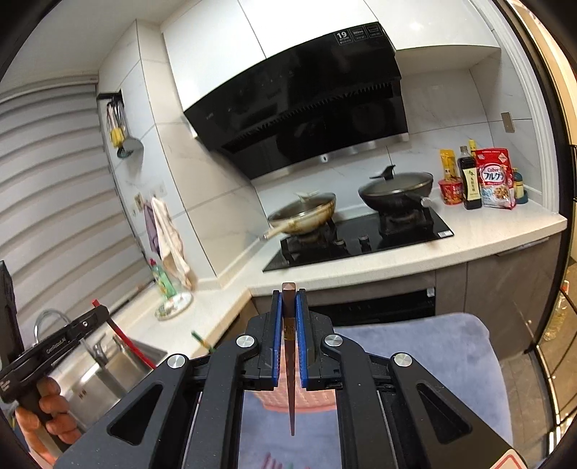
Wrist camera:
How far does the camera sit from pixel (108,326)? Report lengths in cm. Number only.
72.5
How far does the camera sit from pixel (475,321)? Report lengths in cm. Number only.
36.0
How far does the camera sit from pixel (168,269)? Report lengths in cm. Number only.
89.4
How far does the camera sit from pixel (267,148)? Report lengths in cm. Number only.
103.5
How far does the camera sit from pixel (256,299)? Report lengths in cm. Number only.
85.5
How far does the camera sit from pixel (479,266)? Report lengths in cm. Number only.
52.4
